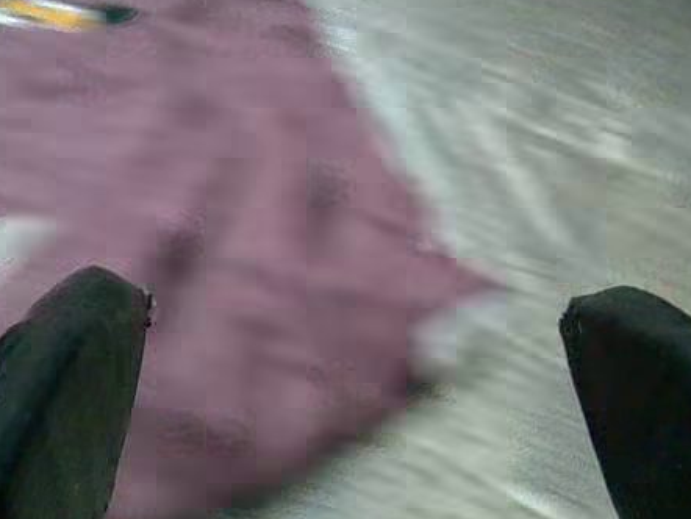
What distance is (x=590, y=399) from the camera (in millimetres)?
97

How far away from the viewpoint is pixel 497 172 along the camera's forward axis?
1.672 feet

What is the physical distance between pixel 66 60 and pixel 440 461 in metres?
0.401

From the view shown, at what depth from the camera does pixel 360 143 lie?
16.50 inches

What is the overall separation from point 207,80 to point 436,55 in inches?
11.44

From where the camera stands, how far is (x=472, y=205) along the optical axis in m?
0.466

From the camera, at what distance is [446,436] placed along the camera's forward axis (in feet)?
0.988

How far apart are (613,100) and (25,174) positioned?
1.868 feet

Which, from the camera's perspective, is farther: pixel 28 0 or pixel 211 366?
pixel 28 0

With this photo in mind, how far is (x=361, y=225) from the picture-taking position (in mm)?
316

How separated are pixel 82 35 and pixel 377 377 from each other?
0.414 metres

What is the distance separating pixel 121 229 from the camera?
9.18 inches

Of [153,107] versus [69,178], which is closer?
[69,178]

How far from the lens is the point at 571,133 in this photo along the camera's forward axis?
1.947ft

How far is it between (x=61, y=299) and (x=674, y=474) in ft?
0.255

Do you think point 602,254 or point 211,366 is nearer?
point 211,366

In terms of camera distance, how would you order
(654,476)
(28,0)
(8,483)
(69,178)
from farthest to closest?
(28,0) → (69,178) → (654,476) → (8,483)

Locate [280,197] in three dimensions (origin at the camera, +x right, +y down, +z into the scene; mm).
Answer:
(-29, -27, 284)

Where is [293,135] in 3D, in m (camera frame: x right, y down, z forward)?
(-0.035, -0.082, 0.423)

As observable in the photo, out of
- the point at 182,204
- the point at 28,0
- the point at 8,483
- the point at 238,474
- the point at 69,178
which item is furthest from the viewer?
the point at 28,0

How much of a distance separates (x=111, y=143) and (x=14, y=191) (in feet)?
0.238

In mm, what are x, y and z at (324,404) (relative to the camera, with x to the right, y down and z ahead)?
(-8, 57, 249)

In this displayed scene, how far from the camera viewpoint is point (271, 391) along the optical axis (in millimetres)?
233
